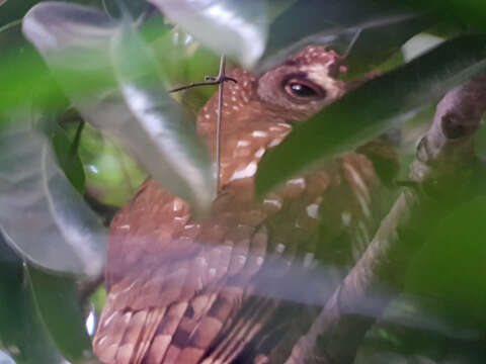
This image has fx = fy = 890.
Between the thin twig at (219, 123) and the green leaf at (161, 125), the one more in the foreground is the green leaf.
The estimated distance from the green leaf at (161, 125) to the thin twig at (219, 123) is 0.093 m.
